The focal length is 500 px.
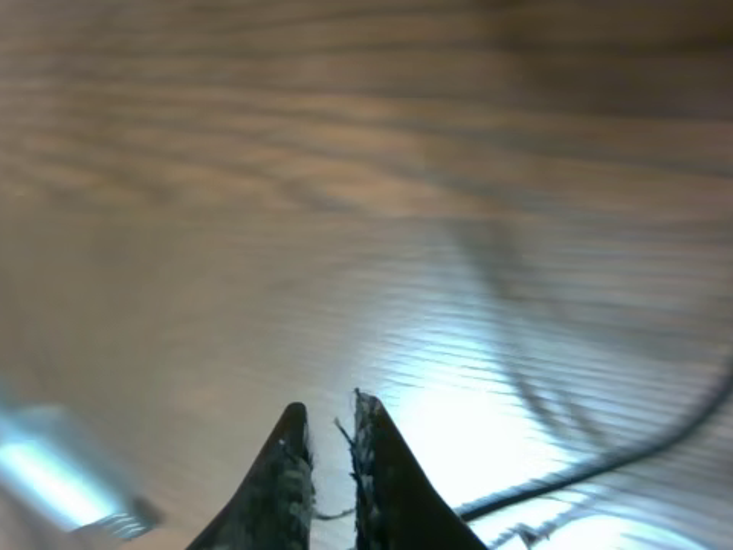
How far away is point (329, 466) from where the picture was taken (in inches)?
8.70

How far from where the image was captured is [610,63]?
0.158 m

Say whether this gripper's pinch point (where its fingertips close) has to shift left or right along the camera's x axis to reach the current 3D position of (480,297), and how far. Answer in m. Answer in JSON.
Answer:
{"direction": "right", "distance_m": 0.050}

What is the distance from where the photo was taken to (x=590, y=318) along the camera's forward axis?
0.560 feet

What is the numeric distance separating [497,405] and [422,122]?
107mm

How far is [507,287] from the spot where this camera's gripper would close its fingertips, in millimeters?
108

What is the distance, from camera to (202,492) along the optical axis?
25.8 centimetres

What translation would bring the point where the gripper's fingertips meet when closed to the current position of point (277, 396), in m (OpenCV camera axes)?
(-0.033, 0.022, 0.134)

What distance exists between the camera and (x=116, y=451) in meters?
0.283

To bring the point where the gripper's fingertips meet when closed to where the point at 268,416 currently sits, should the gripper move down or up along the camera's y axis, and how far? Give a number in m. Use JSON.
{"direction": "down", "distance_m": 0.033}

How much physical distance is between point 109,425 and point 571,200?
0.273 metres

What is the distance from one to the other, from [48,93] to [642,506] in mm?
339

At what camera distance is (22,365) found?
1.025 ft

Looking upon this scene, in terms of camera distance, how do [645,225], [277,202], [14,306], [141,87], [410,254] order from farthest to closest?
1. [14,306]
2. [141,87]
3. [277,202]
4. [410,254]
5. [645,225]

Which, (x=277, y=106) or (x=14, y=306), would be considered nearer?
(x=277, y=106)

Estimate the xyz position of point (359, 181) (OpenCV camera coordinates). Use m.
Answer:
(-0.003, -0.037, 0.196)

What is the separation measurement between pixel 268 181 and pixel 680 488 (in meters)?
0.186

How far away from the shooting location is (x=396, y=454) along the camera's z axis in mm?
73

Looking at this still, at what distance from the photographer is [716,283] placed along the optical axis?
6.15 inches

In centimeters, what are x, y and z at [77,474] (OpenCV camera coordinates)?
(-18.7, 12.9, 30.4)

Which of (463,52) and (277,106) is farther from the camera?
(277,106)

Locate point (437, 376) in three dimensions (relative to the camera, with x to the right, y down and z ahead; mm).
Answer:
(27, 39, 195)

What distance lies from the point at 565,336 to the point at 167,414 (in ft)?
0.666

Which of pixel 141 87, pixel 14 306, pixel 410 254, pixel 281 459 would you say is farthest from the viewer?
pixel 14 306

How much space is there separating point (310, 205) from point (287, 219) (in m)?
0.013

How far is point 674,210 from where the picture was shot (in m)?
0.157

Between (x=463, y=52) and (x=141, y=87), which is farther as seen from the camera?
(x=141, y=87)
